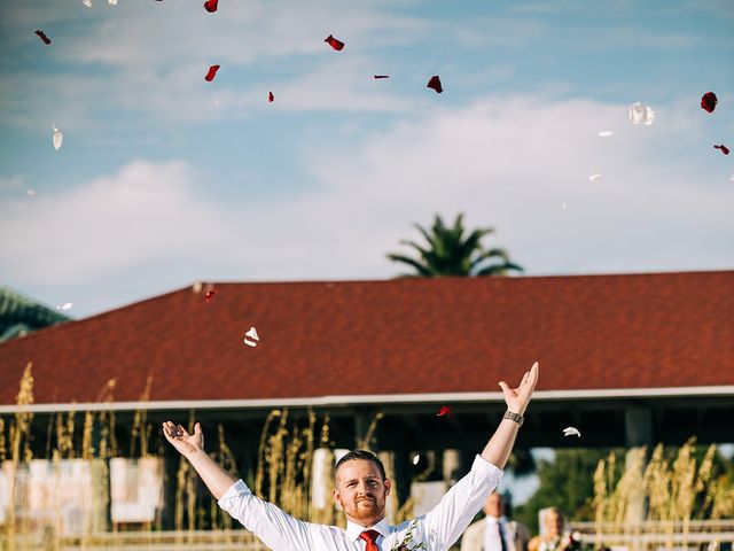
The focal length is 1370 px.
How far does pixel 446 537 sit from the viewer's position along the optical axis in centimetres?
433

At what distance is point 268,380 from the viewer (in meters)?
20.4

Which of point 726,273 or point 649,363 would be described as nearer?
point 649,363

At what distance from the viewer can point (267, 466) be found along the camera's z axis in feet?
85.3

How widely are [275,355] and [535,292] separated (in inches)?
195

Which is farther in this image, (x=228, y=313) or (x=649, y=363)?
(x=228, y=313)

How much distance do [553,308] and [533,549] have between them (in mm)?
11871

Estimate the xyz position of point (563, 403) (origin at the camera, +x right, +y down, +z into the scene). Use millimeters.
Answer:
(2668, 1735, 18625)

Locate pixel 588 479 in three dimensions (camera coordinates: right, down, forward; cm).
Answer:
(1159, 1063, 7169)

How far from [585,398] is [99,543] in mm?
6829

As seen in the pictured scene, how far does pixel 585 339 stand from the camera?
21281mm

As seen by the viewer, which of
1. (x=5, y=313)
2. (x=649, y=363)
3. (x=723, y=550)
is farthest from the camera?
(x=5, y=313)

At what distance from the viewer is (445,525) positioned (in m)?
4.34

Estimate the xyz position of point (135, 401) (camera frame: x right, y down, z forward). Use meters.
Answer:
(-3.31, 1.80, 19.64)

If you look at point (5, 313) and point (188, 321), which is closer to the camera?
point (188, 321)

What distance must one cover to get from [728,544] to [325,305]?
8.63 metres

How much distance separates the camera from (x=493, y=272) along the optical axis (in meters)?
45.3

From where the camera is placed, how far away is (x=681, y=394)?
58.5ft

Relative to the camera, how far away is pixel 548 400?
18.3 metres

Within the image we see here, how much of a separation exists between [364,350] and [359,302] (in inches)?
88.3

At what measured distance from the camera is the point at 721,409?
72.6 feet

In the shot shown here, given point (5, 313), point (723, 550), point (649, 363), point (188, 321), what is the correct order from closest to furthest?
point (723, 550), point (649, 363), point (188, 321), point (5, 313)

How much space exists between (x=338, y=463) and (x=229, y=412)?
1562cm
